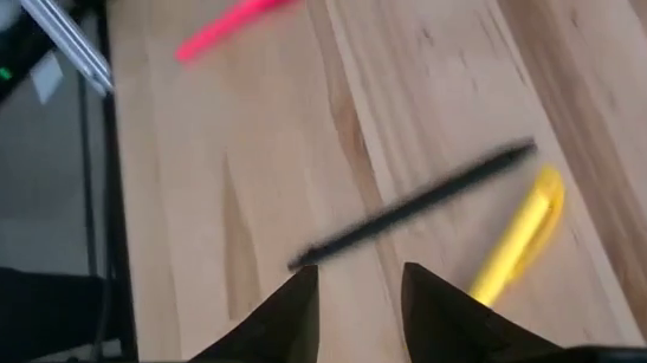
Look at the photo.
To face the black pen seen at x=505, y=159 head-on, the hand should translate 3 in right and 1 in up.
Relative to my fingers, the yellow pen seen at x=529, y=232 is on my right.
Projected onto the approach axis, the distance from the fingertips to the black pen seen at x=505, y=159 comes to 3 in.
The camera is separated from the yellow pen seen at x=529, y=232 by 6 in.
